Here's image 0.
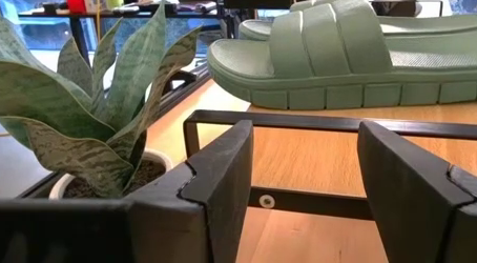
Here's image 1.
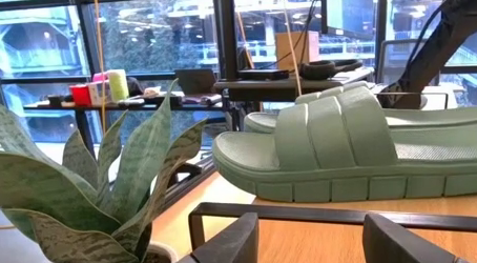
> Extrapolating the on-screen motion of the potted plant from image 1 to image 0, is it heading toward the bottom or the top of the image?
the top
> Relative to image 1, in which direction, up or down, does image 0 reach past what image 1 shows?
down
